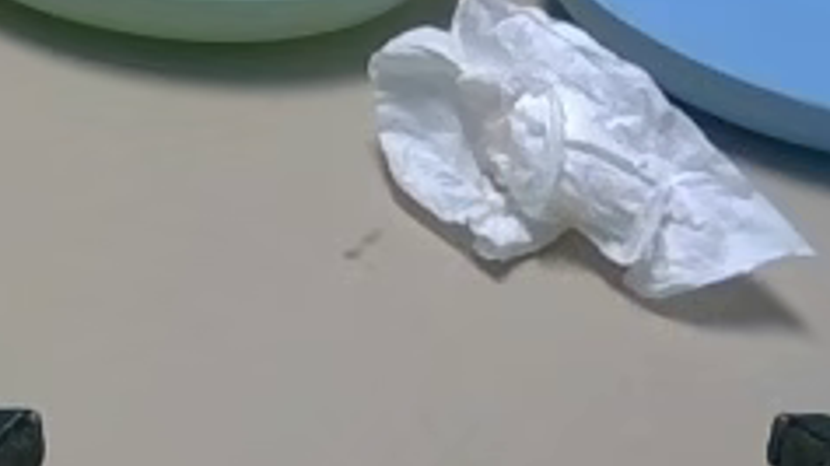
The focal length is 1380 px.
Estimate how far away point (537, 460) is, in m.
0.297
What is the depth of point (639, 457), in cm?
30.4
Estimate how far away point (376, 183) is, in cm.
37.1
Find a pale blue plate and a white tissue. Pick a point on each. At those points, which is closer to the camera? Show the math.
Pale blue plate: pixel (793, 15), depth ≈ 50.0 cm
White tissue: pixel (523, 131), depth ≈ 34.7 cm
Compare the depths: 34.7 < 50.0
Closer to the camera: white tissue
